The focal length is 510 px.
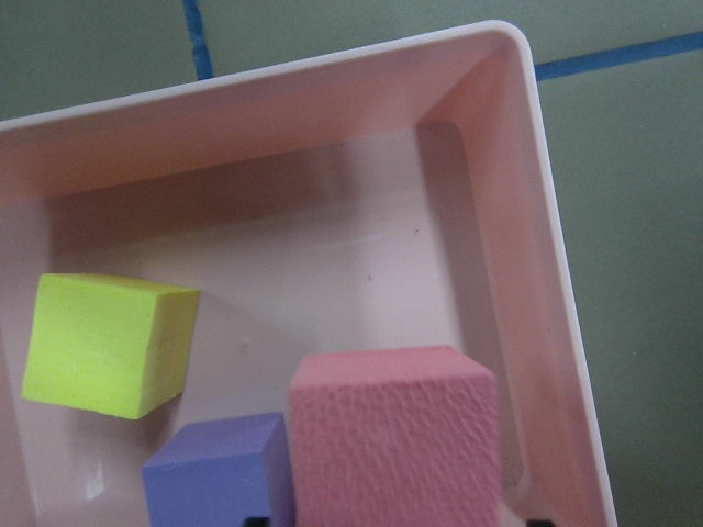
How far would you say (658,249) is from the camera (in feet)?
0.987

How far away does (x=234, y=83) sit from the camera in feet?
0.684

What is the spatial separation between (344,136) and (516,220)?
4.54 inches

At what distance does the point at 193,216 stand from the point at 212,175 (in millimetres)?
28

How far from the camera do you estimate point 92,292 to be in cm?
25.2

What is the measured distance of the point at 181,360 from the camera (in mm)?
299

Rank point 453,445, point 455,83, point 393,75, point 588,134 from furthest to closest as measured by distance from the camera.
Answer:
point 588,134 → point 455,83 → point 393,75 → point 453,445

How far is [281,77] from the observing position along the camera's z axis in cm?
21.0

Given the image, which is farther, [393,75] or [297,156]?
[297,156]

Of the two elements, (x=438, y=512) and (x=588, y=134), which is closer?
(x=438, y=512)

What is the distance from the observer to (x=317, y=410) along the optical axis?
0.156 meters

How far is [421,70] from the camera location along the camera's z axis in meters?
0.229

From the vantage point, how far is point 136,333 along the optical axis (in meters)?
0.251

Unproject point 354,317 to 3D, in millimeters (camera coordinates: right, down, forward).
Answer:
(1, 34, 307)

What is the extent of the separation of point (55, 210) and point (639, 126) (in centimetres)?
35.9

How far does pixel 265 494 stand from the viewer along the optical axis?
24.3 centimetres

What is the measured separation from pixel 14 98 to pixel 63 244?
9.8 cm

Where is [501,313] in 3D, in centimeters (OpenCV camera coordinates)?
(8.7, 3.0, 29.8)

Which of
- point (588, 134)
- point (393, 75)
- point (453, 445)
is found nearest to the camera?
point (453, 445)

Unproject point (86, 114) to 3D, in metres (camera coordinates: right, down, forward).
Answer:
(-0.112, -0.062, 0.212)

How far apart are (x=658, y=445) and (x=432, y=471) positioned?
218mm

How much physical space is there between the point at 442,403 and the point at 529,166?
0.368 ft

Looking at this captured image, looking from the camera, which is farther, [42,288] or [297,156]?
[297,156]
